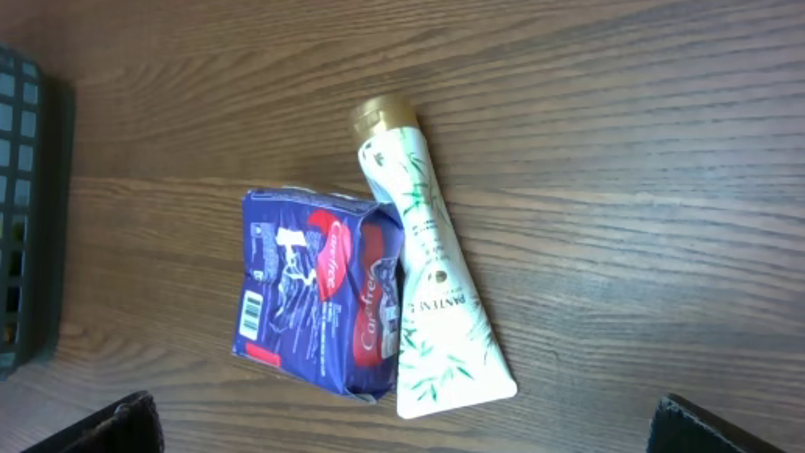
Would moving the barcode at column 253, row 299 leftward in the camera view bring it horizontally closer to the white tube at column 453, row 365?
No

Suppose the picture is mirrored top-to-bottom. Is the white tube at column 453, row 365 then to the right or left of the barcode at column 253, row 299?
Right

